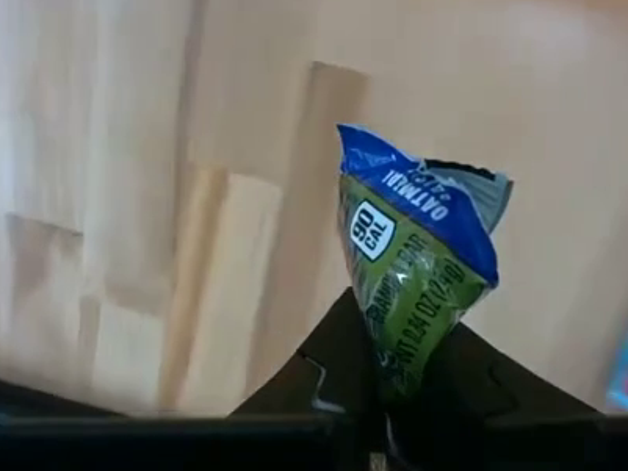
Query: depth of the spot at pixel <157, 69>
Result: 21.7 cm.
Query: depth of the spot at pixel <293, 244>
Result: 23.5 cm.
Query: depth of the spot at pixel <60, 108>
Result: 23.3 cm.
Query: depth of the spot at pixel <32, 357>
Result: 29.0 cm.
Query: depth of the spot at pixel <19, 337>
Result: 28.7 cm.
